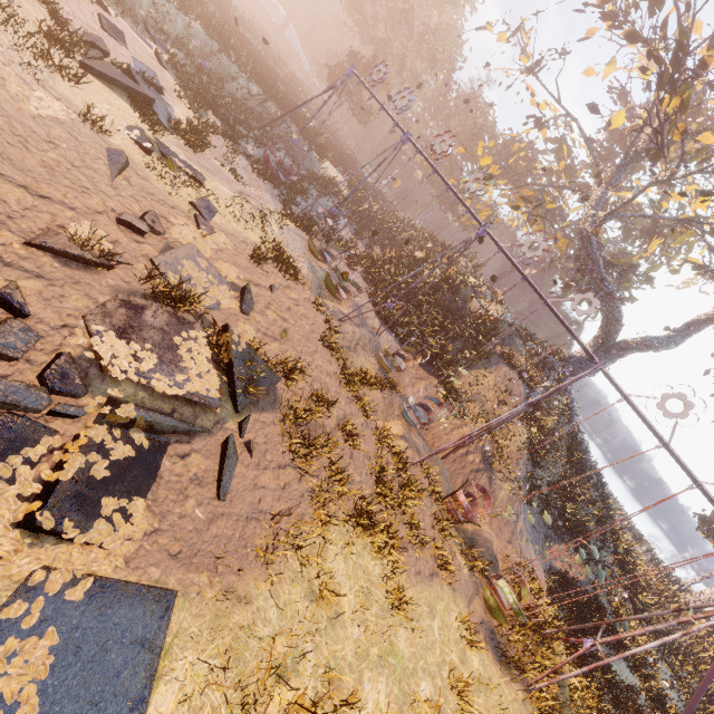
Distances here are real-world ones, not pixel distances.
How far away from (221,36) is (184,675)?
1294 inches

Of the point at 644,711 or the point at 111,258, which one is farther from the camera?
the point at 644,711

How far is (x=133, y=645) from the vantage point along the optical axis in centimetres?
388

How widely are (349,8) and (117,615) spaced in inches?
2500

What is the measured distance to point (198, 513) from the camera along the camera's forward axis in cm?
530

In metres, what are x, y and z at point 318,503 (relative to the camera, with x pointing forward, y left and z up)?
(7.30, 0.79, -3.00)

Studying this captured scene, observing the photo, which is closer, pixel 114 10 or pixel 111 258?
pixel 111 258

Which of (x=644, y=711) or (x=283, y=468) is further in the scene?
(x=644, y=711)

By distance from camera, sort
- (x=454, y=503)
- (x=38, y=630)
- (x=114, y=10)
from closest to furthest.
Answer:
(x=38, y=630), (x=454, y=503), (x=114, y=10)

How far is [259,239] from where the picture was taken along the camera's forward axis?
12.6 metres

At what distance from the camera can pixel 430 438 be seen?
611 inches

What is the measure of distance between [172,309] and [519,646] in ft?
39.8

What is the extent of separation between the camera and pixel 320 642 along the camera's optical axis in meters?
5.59

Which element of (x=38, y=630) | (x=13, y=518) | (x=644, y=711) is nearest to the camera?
(x=38, y=630)

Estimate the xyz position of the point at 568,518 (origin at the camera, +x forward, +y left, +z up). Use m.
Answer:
(18.84, -11.16, -8.51)

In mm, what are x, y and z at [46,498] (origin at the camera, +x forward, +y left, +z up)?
(3947, 3435, -1560)

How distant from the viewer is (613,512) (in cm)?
1995

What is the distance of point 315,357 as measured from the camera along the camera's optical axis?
35.2 ft

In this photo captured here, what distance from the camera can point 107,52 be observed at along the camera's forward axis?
38.1 feet

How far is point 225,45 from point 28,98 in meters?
22.1

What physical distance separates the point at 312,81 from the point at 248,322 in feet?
264

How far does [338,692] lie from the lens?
5.35m

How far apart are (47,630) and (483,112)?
68.2m
